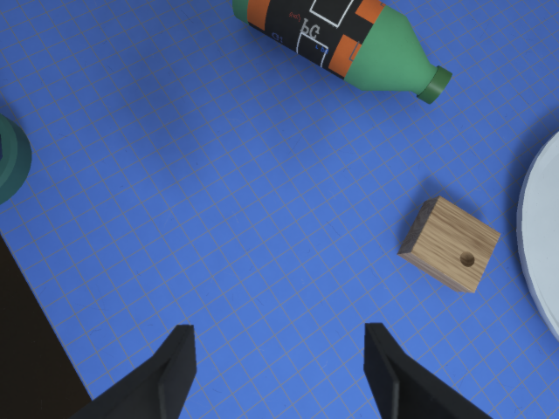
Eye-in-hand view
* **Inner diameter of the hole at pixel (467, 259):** 13 mm
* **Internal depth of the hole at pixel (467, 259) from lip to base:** 9 mm
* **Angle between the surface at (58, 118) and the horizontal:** 0°
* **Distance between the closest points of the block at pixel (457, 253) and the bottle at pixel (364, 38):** 83 mm
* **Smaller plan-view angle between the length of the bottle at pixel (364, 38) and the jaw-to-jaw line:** 31°
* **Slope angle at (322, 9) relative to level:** 31°
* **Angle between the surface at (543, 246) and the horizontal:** 0°
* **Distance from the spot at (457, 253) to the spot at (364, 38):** 191 mm
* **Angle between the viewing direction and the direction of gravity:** 13°
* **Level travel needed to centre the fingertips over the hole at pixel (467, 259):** 172 mm
